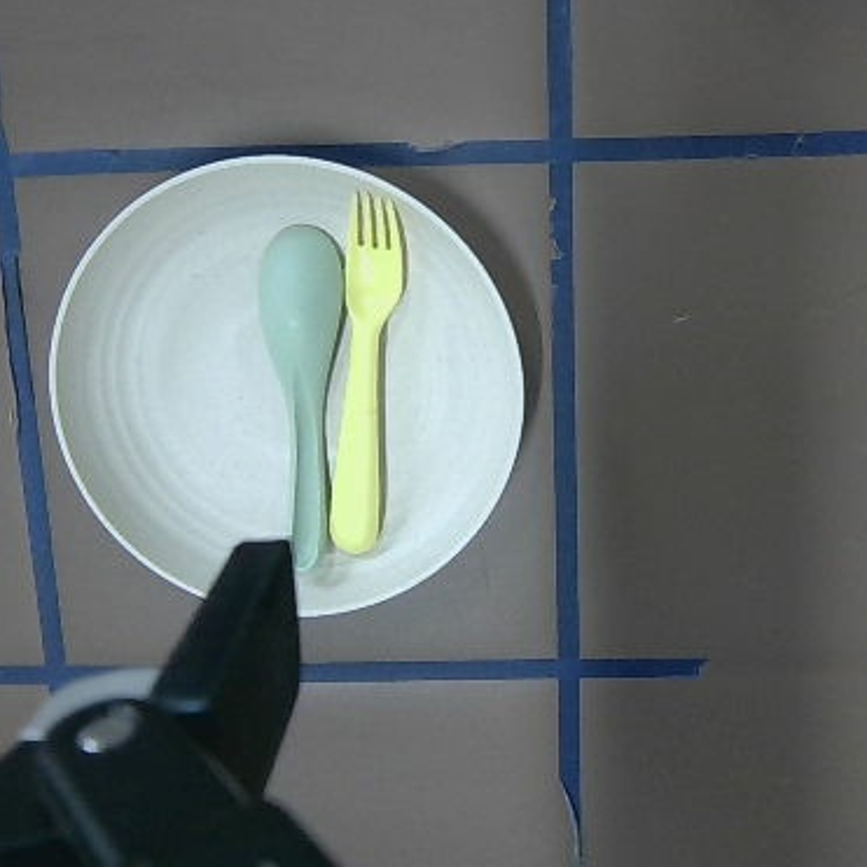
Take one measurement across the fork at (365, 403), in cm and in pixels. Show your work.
Physical size ≈ 15.5 cm
Endpoints: (356, 553), (379, 198)
Size in the image = sqrt((379 - 356)^2 + (553 - 198)^2) = 356 px
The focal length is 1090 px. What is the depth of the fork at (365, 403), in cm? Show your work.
Distance from the camera = focal length * physical size / size in the image = 1090 * 15.5 / 356 = 47.5 cm
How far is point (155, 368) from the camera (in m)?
0.478
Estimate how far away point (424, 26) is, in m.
0.451
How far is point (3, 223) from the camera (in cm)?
47.0
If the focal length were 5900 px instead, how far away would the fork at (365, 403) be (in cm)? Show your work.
Distance from the camera = focal length * physical size / size in the image = 5900 * 15.5 / 356 = 256.9 cm
